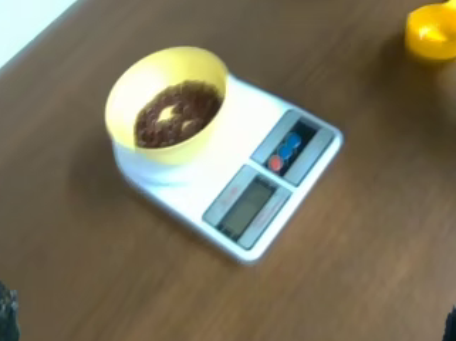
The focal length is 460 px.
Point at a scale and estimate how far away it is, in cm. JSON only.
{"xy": [235, 193], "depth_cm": 42.4}
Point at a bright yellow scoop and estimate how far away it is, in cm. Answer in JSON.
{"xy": [443, 24], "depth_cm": 48.5}
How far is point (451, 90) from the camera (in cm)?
45.7
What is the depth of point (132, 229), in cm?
45.5
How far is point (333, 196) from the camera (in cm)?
42.4
